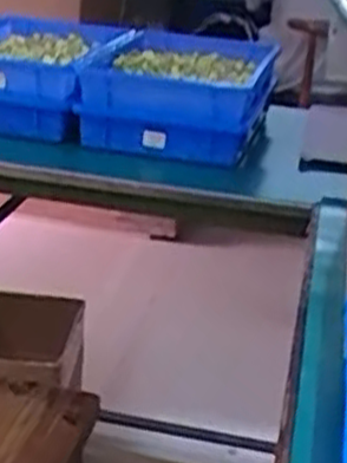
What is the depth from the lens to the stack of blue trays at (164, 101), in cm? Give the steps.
Edges: (79, 77), (267, 104)
True size across the view ≈ 28.8 cm
Size in pixels = √((267 − 79)² + (104 − 77)²) = 190 px
Focal length ≈ 880 px
Distance = focal length × true size / size in pixels = 880 × 28.8 / 190 = 133.4 cm
